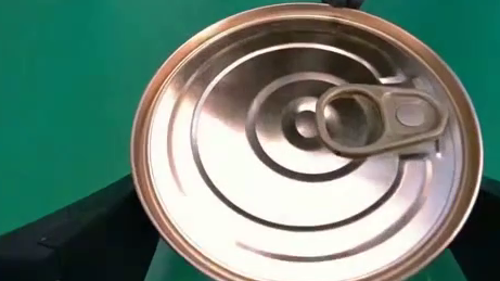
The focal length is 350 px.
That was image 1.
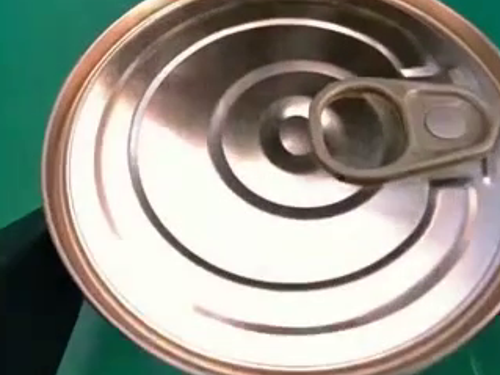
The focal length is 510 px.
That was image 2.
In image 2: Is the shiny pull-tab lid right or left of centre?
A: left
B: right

B: right

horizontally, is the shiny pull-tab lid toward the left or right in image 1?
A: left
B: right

B: right

